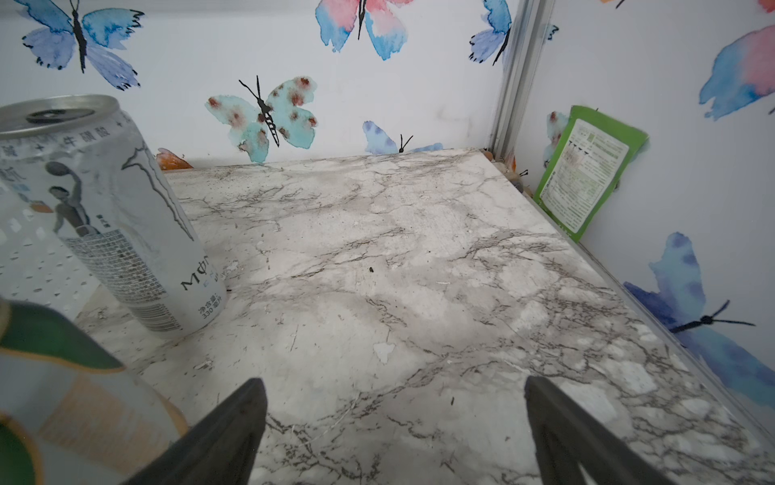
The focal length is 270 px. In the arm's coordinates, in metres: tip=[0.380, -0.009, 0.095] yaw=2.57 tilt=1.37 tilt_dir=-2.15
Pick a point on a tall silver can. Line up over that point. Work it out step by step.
Tall silver can: at (79, 165)
Where the gripper would land: (388, 473)
Gap right in the image ≈ -0.145 m
Gap up in the image ≈ 0.074 m
Image right, in the arm's axes = (cos(yaw), sin(yaw)) = (cos(2.57), sin(2.57)) = (-0.841, 0.541)
Image up, in the arm's axes = (-sin(yaw), cos(yaw)) = (-0.541, -0.841)
Move = gap right × image right + gap up × image up = -0.145 × (-0.841, 0.541) + 0.074 × (-0.541, -0.841) = (0.082, -0.141) m
New position = tip + move = (0.380, -0.009) + (0.082, -0.141) = (0.462, -0.150) m
Length of the move = √(0.082² + (-0.141)²) = 0.163 m
Already lined up (within 0.02 m)? 0.163 ≥ 0.02, so no
